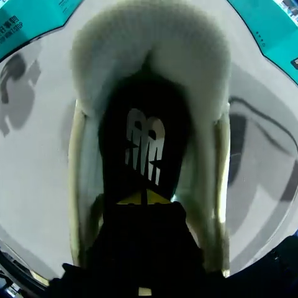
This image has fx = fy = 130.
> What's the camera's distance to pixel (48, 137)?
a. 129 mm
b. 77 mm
a
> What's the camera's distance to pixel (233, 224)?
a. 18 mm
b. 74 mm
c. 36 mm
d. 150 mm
d
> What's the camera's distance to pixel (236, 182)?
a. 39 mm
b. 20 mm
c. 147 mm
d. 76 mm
c
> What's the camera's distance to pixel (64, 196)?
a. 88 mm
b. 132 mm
b
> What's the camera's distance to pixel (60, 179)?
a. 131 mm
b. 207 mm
a
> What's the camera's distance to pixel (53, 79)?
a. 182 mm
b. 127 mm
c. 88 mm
b
